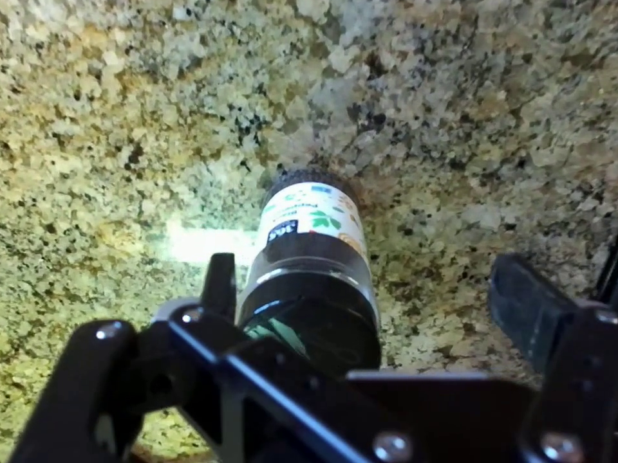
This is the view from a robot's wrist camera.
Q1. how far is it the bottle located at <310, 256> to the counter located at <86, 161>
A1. Estimated: 19.7cm.

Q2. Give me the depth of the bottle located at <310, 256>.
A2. Estimated at 22.1cm.

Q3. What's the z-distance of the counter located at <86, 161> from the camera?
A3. Close to 32.3cm.

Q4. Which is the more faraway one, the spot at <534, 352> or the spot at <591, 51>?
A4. The spot at <591, 51> is further away.

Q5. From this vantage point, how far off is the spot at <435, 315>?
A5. Estimated at 38.0cm.

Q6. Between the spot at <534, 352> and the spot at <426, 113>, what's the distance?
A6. Roughly 20.0cm in a straight line.

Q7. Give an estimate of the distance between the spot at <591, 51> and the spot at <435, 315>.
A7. 20.5cm or so.

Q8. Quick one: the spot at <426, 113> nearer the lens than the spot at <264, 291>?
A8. No

